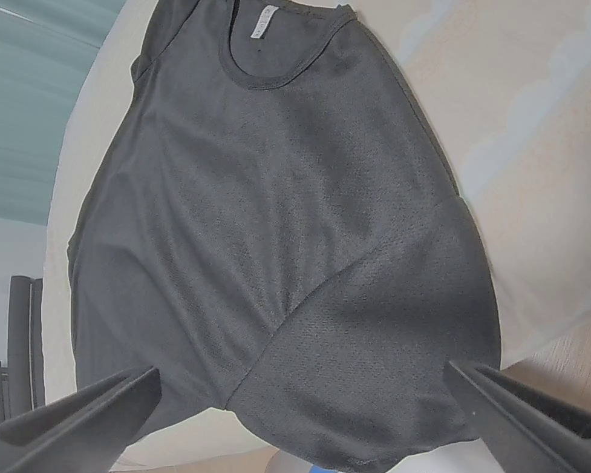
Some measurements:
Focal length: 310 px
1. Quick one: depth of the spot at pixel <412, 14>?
Close to 0.14 meters.
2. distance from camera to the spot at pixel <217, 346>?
Depth: 0.20 meters.
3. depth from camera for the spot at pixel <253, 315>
0.19 meters or so.
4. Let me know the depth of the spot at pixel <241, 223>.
That's 0.21 meters.
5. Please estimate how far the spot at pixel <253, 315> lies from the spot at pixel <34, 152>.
The distance is about 2.30 meters.
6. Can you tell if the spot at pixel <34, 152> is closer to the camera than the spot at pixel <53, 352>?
no
